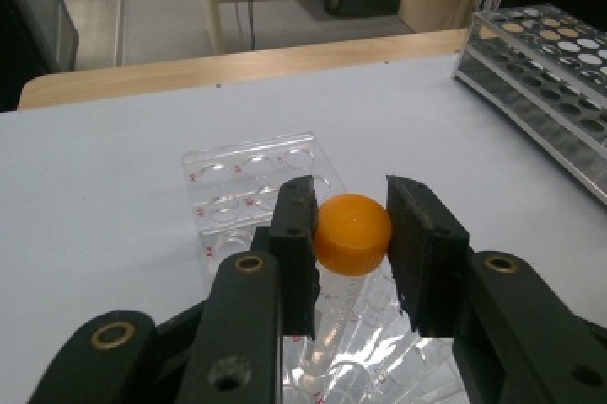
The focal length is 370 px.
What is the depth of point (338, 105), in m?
0.368
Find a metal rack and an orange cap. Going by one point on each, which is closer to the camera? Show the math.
Metal rack: pixel (582, 91), depth: about 28.4 cm
Orange cap: pixel (354, 226), depth: about 9.5 cm
Compare the depths: 9.5 < 28.4
Closer: orange cap
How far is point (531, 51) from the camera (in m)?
0.317
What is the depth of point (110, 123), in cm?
32.6
